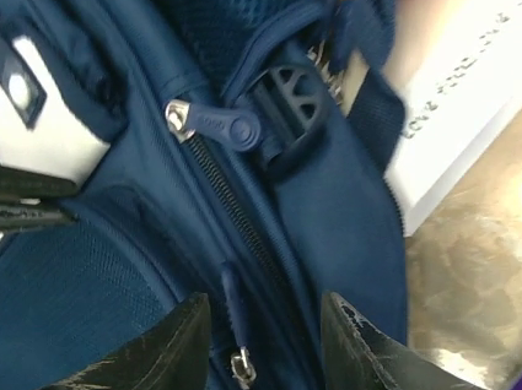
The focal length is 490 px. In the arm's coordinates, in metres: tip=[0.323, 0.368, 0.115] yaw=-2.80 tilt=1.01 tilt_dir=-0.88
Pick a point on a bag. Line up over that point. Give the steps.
Bag: at (155, 82)
Where the gripper would land: (303, 297)
Offset right in the image ≈ -0.050 m
Offset up in the image ≈ 0.080 m
Image right, in the arm's axes = (cos(yaw), sin(yaw)) = (cos(-2.80), sin(-2.80)) = (-0.942, -0.335)
Image up, in the arm's axes = (-sin(yaw), cos(yaw)) = (0.335, -0.942)
Move = offset right · image right + offset up · image up = -0.050 · (-0.942, -0.335) + 0.080 · (0.335, -0.942) = (0.074, -0.059) m
Target = tip + move = (0.323, 0.368) + (0.074, -0.059) = (0.397, 0.309) m
Length of the move = √(0.074² + (-0.059)²) = 0.095 m
Already lined up (within 0.02 m)? 0.095 ≥ 0.02, so no
